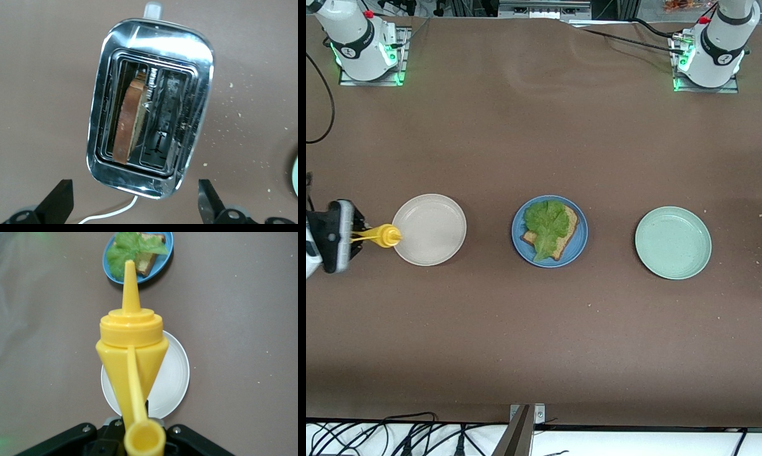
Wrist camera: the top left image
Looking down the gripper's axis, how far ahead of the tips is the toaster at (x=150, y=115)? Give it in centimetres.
Estimated 13.6 centimetres.
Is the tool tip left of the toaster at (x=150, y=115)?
yes
